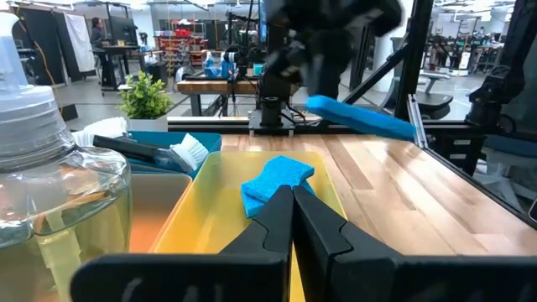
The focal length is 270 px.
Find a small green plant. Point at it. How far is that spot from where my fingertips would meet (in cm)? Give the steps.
Where the fingertips would meet: at (295, 200), depth ≈ 11.0 cm
Small green plant: at (146, 104), depth ≈ 70.0 cm
Forward = object depth - fingertip depth = 70.0 - 11.0 = 59.0 cm
Right of the fingertips ≈ -33.1 cm
Down from the fingertips ≈ -14.5 cm
Straight-line distance = √(forward² + right² + down²) = √(59.0² + (-33.1)² + (-14.5)²) = 69.2 cm
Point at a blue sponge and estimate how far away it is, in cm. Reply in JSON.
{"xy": [286, 171], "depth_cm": 44.7}
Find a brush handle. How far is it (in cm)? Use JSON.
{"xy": [137, 151], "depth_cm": 50.2}
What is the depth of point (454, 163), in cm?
94.3
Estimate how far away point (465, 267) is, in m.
0.035
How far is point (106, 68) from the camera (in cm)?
409.4
